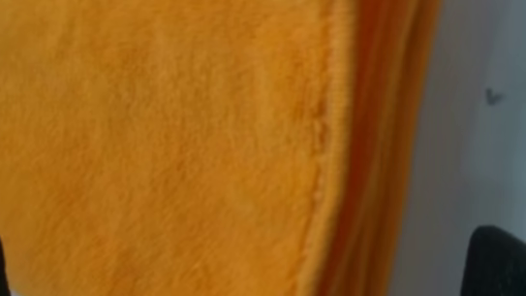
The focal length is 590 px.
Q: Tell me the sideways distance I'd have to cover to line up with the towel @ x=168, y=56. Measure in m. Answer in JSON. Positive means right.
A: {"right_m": -0.015}
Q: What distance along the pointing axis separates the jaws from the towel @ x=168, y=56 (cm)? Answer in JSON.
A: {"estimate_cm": 6.0}
